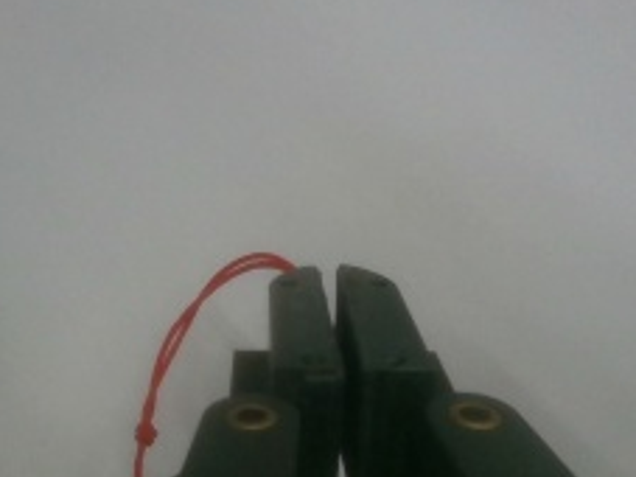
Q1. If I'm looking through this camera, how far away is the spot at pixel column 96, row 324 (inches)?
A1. 6.2

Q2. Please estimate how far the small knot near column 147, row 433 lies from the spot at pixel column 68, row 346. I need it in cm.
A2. 3.3

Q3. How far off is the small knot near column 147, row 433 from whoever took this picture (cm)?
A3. 14.2

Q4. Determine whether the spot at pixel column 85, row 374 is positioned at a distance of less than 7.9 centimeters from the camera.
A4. No.

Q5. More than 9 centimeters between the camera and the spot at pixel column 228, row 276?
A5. Yes.

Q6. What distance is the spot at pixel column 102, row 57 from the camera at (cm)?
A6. 21.9

